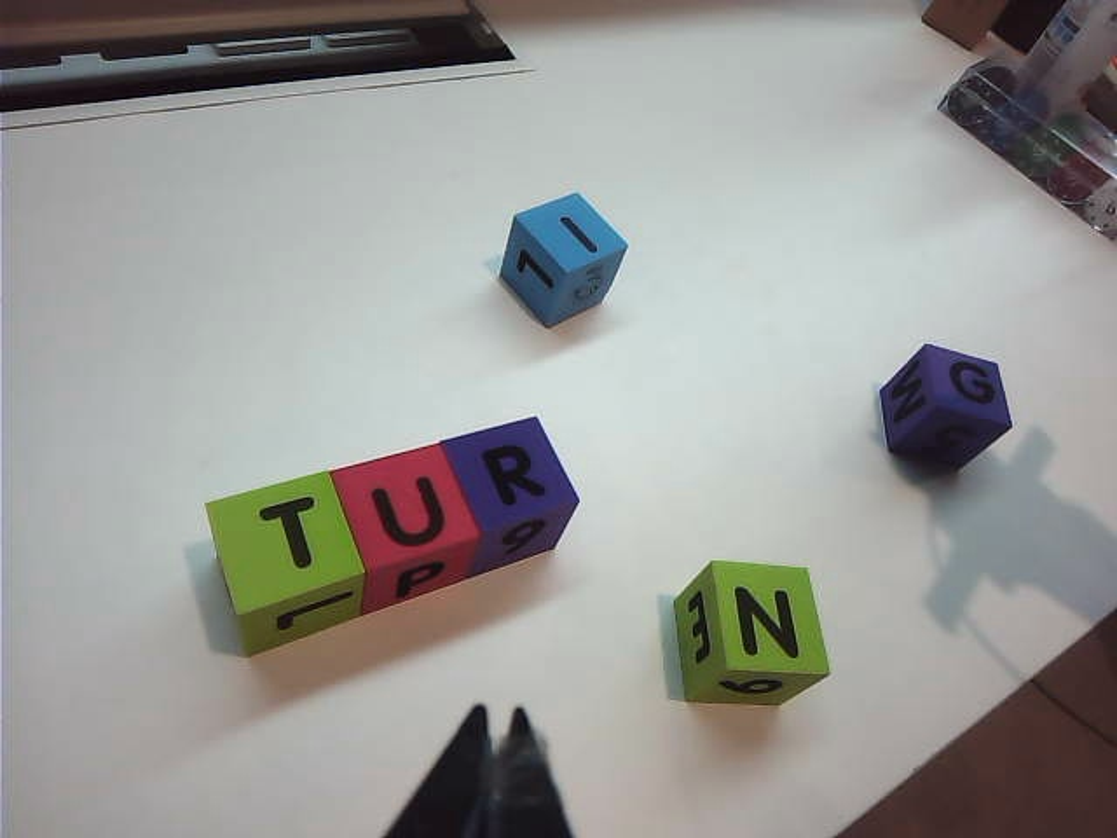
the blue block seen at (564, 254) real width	0.08 m
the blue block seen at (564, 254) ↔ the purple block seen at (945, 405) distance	0.24 m
